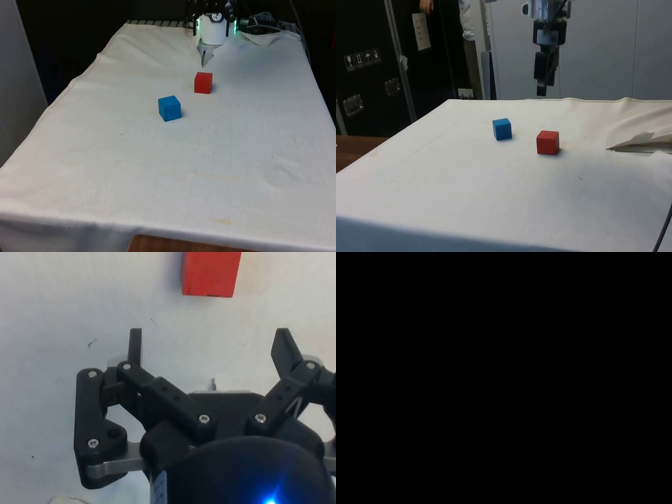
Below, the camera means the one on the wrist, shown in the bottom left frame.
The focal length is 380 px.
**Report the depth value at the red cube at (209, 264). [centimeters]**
Looks like 34.8 cm.

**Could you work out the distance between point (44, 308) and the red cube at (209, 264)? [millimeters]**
Close to 191 mm.

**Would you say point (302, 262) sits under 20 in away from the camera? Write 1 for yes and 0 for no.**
1

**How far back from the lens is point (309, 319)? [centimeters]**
43.6 cm, roughly.

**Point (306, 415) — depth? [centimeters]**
Roughly 51.2 cm from the viewpoint.

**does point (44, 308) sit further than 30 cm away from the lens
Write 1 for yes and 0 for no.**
1

